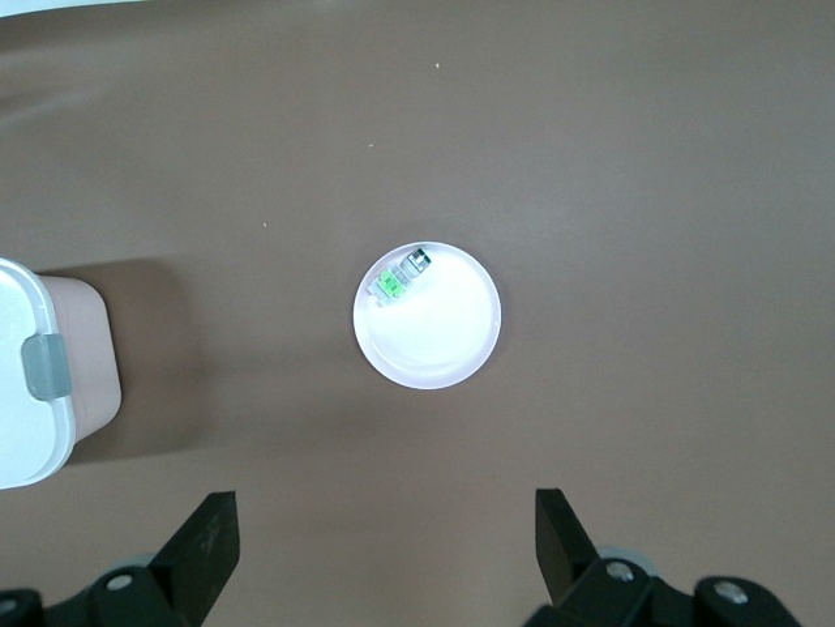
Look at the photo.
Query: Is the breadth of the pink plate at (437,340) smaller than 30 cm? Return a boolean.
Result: True
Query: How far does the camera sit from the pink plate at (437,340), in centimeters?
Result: 64.6
